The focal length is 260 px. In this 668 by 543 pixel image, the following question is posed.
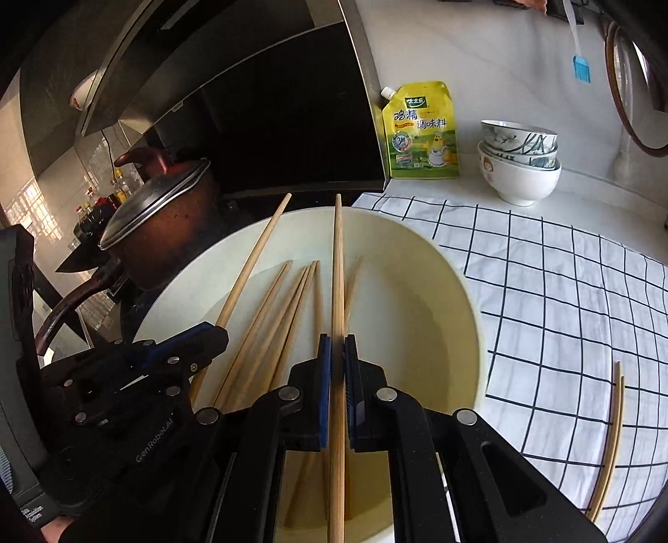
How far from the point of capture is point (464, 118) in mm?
322

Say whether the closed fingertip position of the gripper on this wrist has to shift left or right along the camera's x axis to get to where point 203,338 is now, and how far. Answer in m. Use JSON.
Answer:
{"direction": "left", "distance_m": 0.079}

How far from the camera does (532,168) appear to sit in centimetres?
22.8

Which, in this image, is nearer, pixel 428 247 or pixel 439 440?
pixel 439 440

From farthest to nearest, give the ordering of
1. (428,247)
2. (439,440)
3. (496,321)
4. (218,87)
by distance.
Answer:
(218,87) > (496,321) > (428,247) > (439,440)

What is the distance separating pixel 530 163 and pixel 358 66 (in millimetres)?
270

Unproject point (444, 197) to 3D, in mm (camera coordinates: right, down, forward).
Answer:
(167, -134, 351)

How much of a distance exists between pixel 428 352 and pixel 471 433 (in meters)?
0.125

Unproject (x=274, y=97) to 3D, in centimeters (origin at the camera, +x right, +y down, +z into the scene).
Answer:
(-10.7, -32.7, 35.0)

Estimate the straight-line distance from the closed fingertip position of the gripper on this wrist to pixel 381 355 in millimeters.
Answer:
69

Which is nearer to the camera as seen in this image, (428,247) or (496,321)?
(428,247)

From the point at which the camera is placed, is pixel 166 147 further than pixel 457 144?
Yes

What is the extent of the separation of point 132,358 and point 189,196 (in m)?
0.195

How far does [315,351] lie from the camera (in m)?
0.199

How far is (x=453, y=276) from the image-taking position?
0.151m

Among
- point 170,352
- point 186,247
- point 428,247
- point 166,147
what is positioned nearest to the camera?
point 170,352

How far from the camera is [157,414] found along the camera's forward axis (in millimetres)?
72

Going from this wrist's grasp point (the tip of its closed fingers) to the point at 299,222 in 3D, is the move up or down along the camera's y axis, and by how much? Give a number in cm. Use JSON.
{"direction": "up", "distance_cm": 10.1}

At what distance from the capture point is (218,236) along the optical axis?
0.953 feet

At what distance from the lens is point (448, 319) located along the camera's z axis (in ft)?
0.549

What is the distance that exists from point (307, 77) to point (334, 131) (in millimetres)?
108

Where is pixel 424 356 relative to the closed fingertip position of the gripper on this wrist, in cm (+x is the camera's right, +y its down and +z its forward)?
(6.4, 1.6, 4.7)

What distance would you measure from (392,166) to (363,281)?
0.284 m

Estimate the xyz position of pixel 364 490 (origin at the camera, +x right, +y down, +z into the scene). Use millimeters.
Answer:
(17, 124, 118)

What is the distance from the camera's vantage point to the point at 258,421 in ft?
0.207

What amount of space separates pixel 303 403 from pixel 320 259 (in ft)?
0.686

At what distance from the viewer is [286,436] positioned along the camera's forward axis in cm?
6.4
